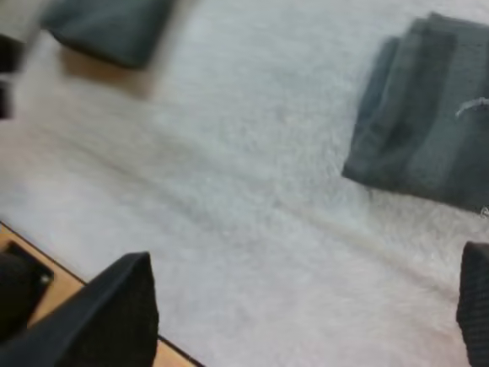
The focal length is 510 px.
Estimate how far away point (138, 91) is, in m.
0.56
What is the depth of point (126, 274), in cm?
9.5
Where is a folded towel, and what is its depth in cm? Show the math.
Position in the image: (455, 143)
Endpoints: (440, 201), (452, 18)
Size in the image = sqrt((452 - 440)^2 + (201 - 18)^2) = 183 px
True size ≈ 15.8 cm
Depth = focal length * true size / size in the image = 510 * 15.8 / 183 = 44.0 cm
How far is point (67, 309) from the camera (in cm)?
8.2
